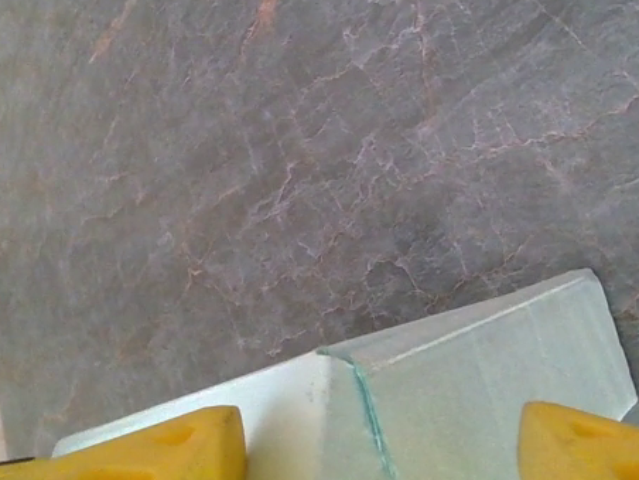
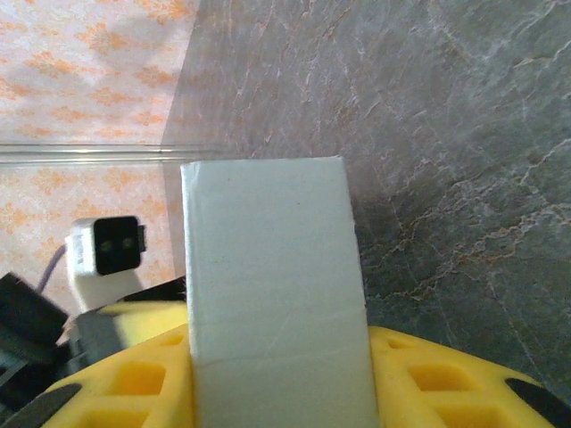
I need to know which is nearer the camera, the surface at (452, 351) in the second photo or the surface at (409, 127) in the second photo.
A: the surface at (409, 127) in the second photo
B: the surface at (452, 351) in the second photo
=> B: the surface at (452, 351) in the second photo
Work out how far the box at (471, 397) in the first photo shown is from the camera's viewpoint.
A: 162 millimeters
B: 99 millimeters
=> B: 99 millimeters
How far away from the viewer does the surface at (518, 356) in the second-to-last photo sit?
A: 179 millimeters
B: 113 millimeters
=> B: 113 millimeters
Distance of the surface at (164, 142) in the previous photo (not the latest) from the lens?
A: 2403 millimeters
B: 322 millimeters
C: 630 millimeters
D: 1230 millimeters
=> B: 322 millimeters
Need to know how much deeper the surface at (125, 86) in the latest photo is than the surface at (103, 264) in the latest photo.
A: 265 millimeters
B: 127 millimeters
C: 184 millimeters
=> A: 265 millimeters
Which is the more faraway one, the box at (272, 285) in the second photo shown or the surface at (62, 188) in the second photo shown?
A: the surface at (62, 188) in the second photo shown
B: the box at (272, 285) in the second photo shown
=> A: the surface at (62, 188) in the second photo shown
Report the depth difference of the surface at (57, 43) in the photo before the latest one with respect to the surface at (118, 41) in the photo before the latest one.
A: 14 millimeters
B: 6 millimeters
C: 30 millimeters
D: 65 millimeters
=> D: 65 millimeters
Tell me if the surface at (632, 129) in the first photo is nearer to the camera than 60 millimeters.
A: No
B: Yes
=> A: No
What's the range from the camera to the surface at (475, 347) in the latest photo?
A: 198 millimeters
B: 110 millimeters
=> B: 110 millimeters
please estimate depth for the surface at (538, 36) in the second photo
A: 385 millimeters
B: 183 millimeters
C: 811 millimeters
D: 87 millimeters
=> D: 87 millimeters
